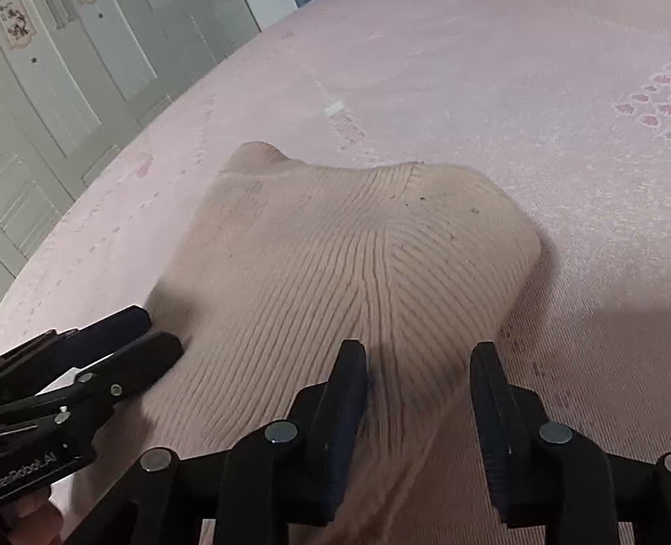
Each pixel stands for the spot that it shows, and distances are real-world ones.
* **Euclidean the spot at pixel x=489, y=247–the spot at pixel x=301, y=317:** 8cm
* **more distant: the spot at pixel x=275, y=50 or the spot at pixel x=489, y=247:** the spot at pixel x=275, y=50
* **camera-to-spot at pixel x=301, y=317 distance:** 15cm
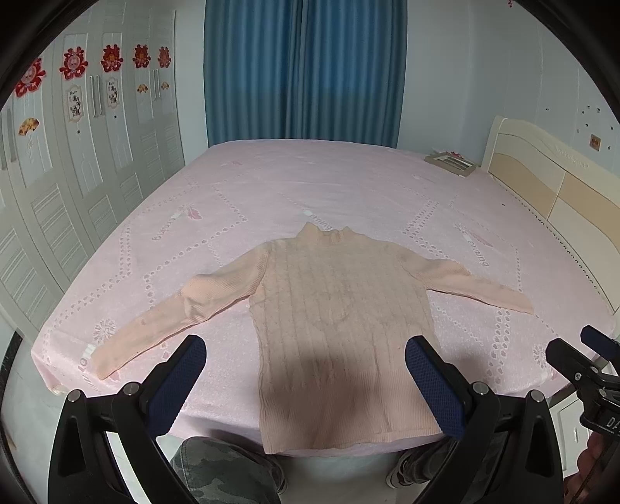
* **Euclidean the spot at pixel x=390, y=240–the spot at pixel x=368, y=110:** 155cm
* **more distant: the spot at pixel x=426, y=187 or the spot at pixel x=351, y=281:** the spot at pixel x=426, y=187
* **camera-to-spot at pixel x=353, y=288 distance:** 47cm
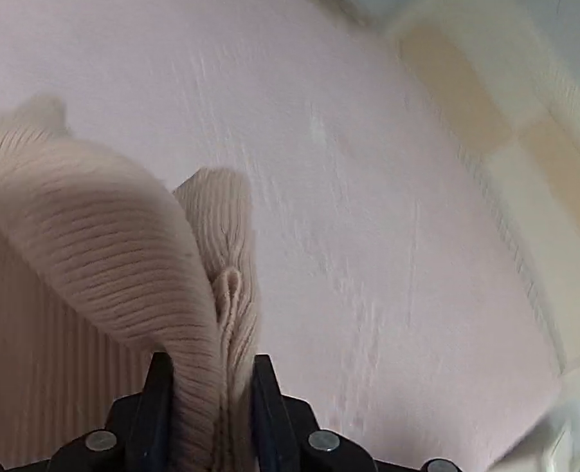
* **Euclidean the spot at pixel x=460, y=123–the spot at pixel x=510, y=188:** 32cm
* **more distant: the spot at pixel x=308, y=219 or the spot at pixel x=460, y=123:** the spot at pixel x=460, y=123
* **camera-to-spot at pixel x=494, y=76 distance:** 127cm
